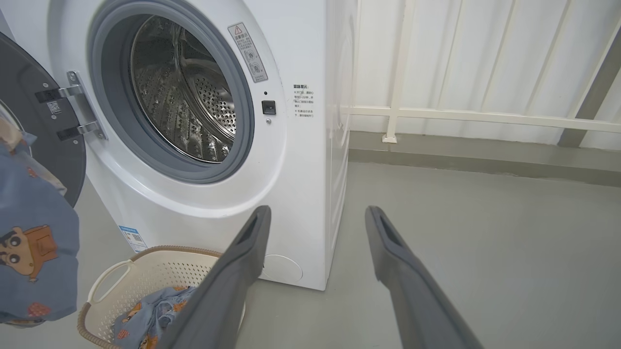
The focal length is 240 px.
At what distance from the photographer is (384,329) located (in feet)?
1.59

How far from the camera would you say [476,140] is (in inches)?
42.65

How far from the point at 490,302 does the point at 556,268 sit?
0.773ft

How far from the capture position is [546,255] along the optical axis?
0.61 metres

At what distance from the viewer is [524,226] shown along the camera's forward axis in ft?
2.31

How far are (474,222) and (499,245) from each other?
9.8 centimetres

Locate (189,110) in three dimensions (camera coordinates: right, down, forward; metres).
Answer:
(-0.377, -0.198, 0.745)

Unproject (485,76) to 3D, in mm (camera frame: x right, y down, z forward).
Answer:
(703, -389, 928)

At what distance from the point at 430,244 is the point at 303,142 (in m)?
0.53

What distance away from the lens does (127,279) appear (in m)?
0.50

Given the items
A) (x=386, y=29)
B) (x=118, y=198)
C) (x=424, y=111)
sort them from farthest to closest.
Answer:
1. (x=424, y=111)
2. (x=386, y=29)
3. (x=118, y=198)

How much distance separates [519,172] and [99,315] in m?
1.37

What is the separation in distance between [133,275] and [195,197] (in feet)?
0.75

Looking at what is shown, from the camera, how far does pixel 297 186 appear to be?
40.3 cm

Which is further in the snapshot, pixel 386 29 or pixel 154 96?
pixel 386 29

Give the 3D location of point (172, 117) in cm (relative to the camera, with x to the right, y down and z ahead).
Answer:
(-39.5, -16.4, 68.3)

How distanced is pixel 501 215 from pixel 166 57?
1115mm

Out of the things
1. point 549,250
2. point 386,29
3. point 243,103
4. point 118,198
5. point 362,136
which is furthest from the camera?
point 362,136

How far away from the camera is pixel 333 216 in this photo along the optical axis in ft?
1.77

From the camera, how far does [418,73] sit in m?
0.97

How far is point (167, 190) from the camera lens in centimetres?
51.5

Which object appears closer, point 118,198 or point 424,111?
point 118,198

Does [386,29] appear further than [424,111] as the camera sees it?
No
